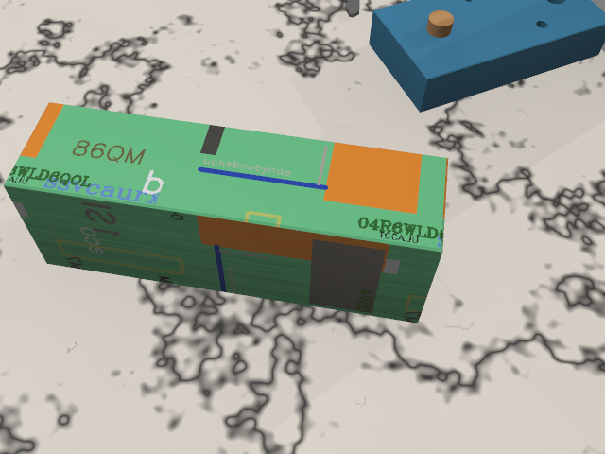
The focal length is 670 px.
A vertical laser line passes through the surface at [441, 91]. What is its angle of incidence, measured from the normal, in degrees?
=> 90
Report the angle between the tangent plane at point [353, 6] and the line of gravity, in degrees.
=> 89
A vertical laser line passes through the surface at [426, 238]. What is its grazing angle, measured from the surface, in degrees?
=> 90
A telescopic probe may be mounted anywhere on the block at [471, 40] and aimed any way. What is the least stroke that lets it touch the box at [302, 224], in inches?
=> 3.0
